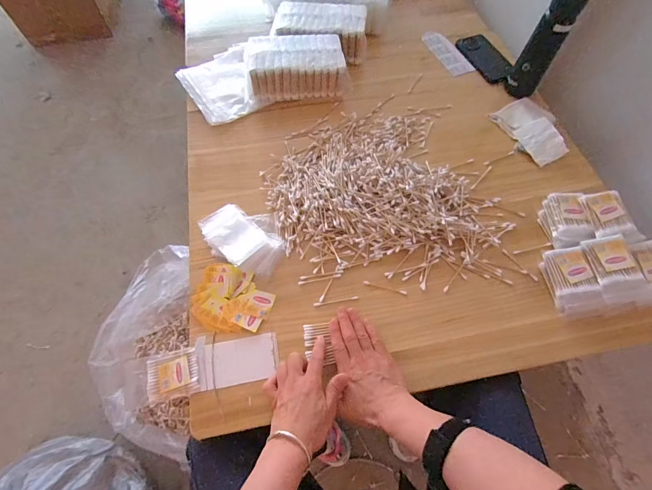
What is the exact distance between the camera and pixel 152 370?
17.88 inches

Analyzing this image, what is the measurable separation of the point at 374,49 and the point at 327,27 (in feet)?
0.451

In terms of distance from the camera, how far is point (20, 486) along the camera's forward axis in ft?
2.208

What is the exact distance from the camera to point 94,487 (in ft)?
2.290

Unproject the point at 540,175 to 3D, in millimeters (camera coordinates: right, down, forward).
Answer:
(374, -121, 574)

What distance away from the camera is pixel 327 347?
468 millimetres

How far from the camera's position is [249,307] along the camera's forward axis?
494 mm

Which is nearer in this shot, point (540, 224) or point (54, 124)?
point (540, 224)

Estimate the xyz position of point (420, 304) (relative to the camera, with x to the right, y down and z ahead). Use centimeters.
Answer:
(14.2, 8.9, 49.5)

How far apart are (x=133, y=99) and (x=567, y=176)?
5.112 feet

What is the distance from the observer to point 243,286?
1.667 feet

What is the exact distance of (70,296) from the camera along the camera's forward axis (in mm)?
1050

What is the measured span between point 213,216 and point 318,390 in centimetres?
32.4

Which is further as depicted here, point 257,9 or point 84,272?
point 84,272

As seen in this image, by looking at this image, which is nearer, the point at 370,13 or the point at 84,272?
the point at 370,13

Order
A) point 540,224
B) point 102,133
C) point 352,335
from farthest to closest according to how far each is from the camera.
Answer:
1. point 102,133
2. point 540,224
3. point 352,335

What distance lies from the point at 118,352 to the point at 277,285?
1.790 feet

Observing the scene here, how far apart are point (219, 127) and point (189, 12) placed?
433mm

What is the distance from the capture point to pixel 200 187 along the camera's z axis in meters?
0.599

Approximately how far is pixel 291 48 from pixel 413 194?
1.296ft

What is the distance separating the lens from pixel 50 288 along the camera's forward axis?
1054 millimetres

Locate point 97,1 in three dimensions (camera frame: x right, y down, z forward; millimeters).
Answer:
(-1076, -1149, 1552)

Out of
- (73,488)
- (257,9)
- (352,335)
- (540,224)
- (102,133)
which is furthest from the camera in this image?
(102,133)
